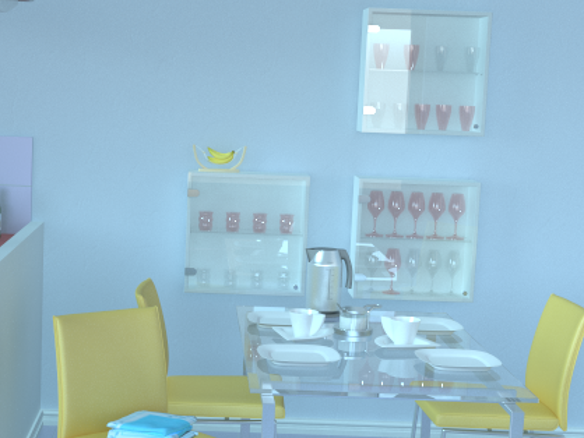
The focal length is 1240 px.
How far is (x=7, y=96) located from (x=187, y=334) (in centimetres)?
114

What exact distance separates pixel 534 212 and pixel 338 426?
1118 mm

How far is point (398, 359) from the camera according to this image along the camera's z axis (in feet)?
11.6

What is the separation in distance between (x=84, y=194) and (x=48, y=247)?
0.82ft

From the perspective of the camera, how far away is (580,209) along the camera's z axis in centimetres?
484

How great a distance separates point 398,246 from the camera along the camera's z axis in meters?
4.64

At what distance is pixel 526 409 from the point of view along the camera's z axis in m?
3.92

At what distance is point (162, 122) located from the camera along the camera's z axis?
4679 mm

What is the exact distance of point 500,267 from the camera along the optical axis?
15.9ft

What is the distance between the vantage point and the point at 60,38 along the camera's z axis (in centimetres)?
462

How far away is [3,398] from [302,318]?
96 centimetres

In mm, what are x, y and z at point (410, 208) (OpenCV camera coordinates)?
(433, -38, 4625)

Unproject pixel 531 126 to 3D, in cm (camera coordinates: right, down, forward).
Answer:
(90, -35, 479)

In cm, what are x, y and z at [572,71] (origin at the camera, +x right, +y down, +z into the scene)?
(105, -55, 478)

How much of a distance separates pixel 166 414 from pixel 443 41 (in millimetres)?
1901

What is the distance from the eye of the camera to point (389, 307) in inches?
190

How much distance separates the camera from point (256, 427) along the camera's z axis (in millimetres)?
4824

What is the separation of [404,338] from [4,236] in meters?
1.69
